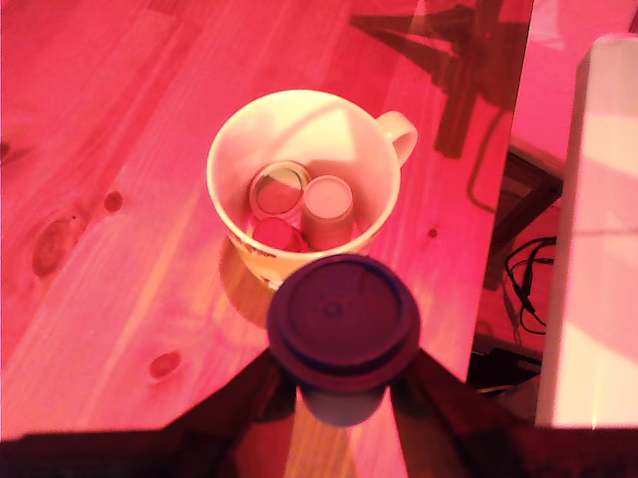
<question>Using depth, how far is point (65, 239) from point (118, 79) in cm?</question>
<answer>It comes to 11.6 cm.</answer>
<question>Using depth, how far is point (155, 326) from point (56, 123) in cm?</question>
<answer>It comes to 14.9 cm.</answer>
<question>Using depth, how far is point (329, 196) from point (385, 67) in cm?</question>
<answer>It comes to 14.9 cm.</answer>
